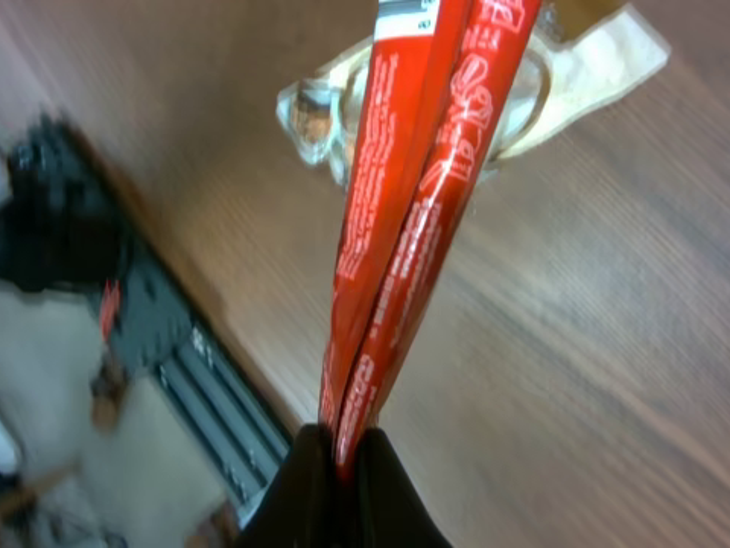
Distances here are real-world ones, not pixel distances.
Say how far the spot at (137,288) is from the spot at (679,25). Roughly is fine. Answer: 17 in
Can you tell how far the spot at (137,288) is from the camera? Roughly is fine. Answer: 15 in
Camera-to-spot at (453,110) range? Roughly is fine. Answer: 3 in
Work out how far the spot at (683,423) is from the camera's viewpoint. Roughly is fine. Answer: 12 in
